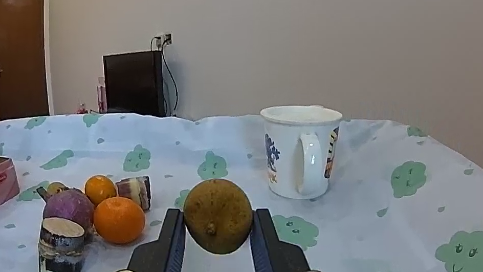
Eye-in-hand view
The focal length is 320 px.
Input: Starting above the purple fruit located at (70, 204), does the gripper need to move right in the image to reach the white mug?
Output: yes
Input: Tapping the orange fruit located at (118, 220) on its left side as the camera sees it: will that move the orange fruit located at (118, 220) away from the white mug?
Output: no
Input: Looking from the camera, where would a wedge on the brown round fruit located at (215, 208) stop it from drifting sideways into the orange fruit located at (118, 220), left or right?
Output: left
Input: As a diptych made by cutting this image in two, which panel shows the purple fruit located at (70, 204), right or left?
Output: left
